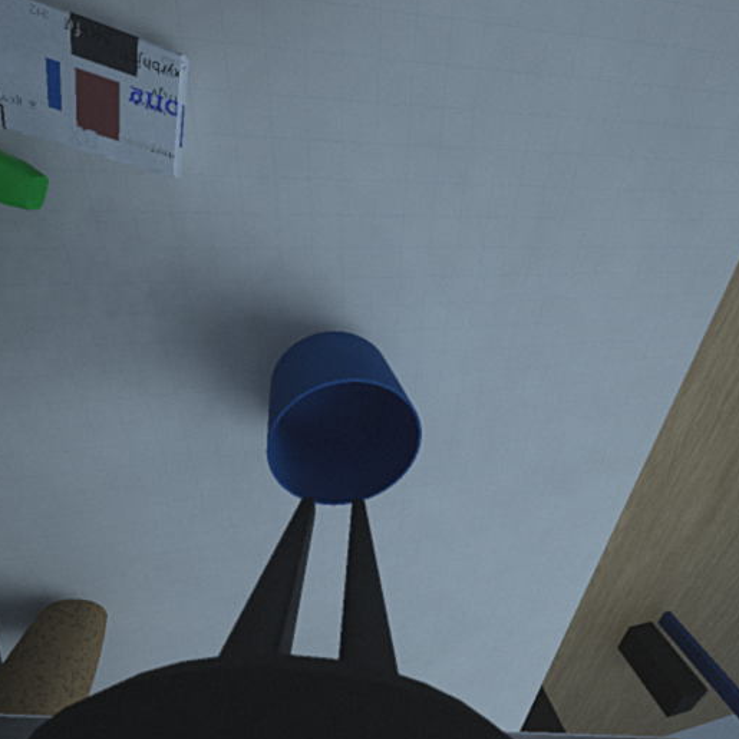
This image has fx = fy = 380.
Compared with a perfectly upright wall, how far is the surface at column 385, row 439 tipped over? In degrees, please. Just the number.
1

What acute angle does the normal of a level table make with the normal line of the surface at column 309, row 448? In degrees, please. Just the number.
89

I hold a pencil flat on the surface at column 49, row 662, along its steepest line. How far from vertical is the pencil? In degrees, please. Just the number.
4

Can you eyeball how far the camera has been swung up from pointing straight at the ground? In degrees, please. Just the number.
30

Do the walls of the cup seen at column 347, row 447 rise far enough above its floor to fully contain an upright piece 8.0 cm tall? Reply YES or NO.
NO.

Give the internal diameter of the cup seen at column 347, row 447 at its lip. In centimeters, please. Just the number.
5.9

